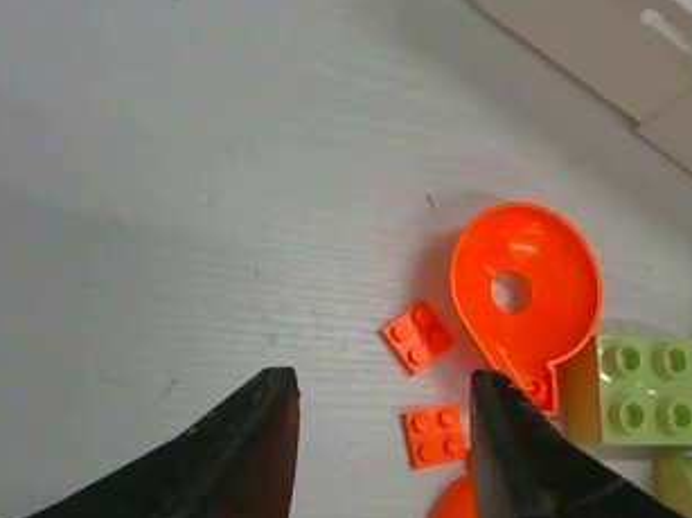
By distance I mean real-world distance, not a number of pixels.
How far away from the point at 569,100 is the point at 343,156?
0.082 metres

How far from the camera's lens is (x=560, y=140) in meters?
0.280

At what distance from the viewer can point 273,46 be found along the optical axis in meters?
0.260

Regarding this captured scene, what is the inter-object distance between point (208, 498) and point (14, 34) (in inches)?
7.29

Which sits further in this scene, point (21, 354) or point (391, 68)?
point (391, 68)

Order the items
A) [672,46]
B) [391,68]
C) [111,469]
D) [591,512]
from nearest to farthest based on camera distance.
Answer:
1. [591,512]
2. [111,469]
3. [672,46]
4. [391,68]

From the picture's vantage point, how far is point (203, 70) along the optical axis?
252 mm

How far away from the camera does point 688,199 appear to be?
290mm

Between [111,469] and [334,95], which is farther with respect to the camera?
[334,95]

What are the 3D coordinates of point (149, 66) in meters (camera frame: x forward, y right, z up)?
(0.248, -0.053, 0.052)

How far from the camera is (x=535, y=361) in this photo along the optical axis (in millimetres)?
240

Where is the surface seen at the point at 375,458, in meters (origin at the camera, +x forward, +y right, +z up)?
(0.237, 0.008, -0.054)

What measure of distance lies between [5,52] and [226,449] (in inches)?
6.65

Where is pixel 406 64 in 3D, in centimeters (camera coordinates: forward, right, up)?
(27.1, 1.9, 5.9)

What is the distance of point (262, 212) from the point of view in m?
0.246

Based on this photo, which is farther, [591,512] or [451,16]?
[451,16]

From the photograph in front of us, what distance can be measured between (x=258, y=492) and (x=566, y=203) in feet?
0.608

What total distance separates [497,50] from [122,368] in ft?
0.497

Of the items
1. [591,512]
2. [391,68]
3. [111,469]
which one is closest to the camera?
[591,512]

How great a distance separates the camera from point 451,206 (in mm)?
263

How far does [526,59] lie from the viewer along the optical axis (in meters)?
0.285

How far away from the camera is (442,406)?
24.3 centimetres

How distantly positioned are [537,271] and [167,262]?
0.340ft
